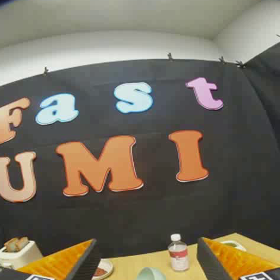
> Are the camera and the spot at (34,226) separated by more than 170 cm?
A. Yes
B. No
B. No
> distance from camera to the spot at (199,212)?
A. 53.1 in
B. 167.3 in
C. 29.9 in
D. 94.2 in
C. 29.9 in
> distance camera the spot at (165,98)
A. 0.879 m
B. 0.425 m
A. 0.879 m
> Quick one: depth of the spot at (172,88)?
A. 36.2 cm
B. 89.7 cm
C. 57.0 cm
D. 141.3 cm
B. 89.7 cm
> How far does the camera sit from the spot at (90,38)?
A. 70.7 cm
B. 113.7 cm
B. 113.7 cm
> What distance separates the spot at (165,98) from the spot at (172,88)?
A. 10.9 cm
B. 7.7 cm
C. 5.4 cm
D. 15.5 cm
B. 7.7 cm
